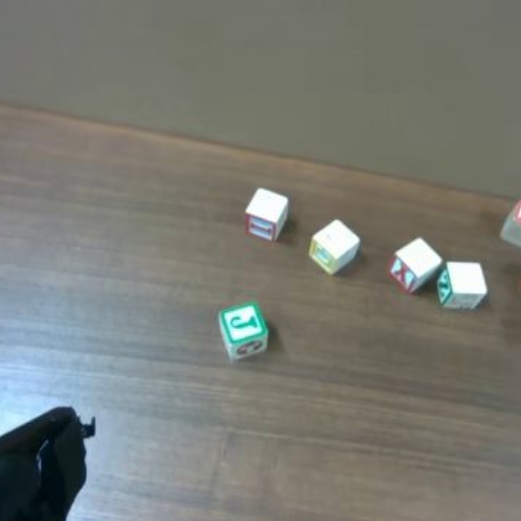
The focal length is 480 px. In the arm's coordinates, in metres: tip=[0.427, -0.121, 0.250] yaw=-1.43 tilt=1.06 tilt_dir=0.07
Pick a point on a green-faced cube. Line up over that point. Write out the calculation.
Green-faced cube: pixel (245, 332)
Going straight down, the gripper lands: below the image
Error right in the image: about -0.025 m
Error up in the image: about 0.133 m
Image right, in the arm's axes = (cos(yaw), sin(yaw)) = (cos(-1.43), sin(-1.43)) = (0.140, -0.990)
Image up, in the arm's axes = (-sin(yaw), cos(yaw)) = (0.990, 0.140)
Move = error right * image right + error up * image up = -0.025 * (0.140, -0.990) + 0.133 * (0.990, 0.140) = (0.128, 0.043) m
Target = tip + move = (0.427, -0.121) + (0.128, 0.043) = (0.555, -0.078) m
Length of the move = sqrt(0.128^2 + 0.043^2) = 0.135 m
Lined up before moving (within 0.02 m)? 0.135 >= 0.02, so no
